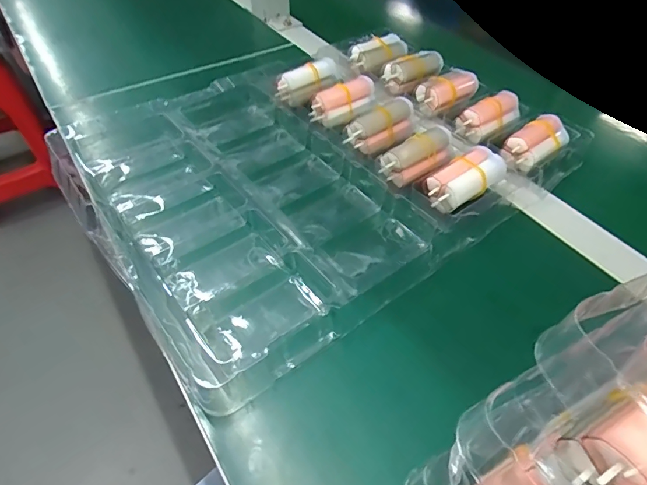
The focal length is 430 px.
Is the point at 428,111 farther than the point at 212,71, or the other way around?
the point at 212,71

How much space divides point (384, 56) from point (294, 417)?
39.8cm

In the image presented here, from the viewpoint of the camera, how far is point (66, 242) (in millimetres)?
1048

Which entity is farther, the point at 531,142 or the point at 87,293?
the point at 87,293

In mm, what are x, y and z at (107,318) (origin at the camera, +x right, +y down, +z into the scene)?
(-626, 220, 1250)

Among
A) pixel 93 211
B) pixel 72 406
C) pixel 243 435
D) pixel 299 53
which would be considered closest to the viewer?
pixel 243 435

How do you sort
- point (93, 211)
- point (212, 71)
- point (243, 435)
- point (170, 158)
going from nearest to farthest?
point (243, 435)
point (93, 211)
point (170, 158)
point (212, 71)

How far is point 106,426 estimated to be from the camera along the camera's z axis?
144.4 cm

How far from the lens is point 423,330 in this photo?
288 mm

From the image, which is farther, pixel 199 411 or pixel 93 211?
pixel 93 211

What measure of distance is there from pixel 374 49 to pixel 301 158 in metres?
0.175

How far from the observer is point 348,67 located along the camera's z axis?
1.593 feet

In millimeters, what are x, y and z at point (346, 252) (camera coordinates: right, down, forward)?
(17, 8, 318)

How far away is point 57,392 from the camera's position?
1.365 m

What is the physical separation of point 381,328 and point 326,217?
0.106 m

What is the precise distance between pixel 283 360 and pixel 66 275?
107.5 cm

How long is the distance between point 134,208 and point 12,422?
1448 mm

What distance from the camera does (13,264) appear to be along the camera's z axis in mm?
1057

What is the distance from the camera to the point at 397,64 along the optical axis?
45.1 cm

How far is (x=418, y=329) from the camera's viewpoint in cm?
28.8

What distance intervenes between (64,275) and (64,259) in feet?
0.189

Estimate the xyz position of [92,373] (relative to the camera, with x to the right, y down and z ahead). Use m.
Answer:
(-0.726, 0.413, 1.355)

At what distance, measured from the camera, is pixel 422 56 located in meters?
0.465
